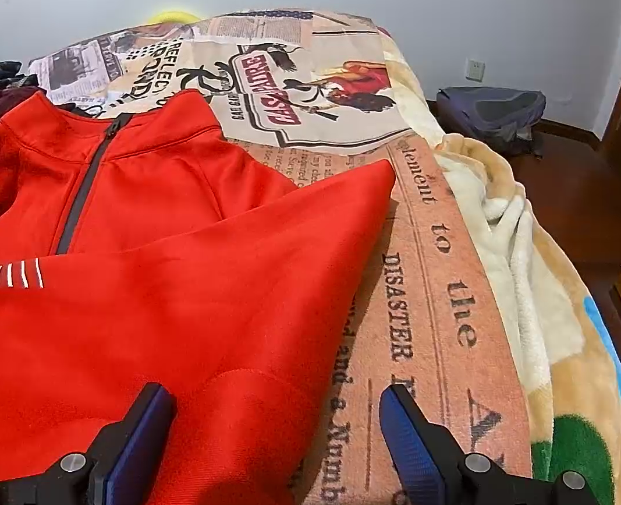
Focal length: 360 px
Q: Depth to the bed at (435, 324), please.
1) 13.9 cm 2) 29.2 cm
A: 1
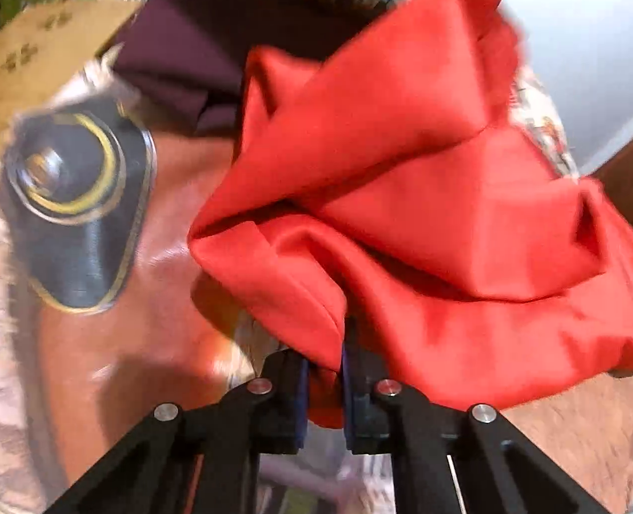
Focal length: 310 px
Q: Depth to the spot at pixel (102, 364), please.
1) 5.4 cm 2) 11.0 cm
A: 2
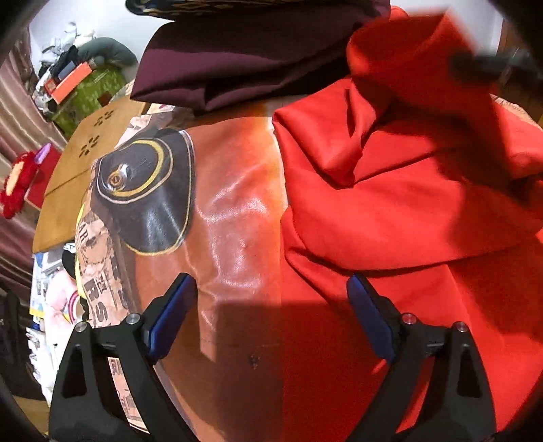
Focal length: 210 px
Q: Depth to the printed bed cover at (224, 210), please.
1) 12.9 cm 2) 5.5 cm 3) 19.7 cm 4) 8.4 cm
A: 1
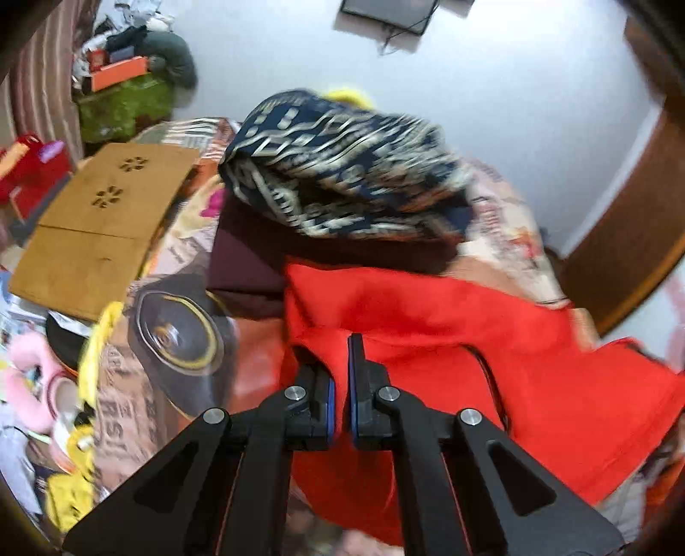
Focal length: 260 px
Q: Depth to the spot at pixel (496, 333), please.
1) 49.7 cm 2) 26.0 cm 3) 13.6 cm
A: 2
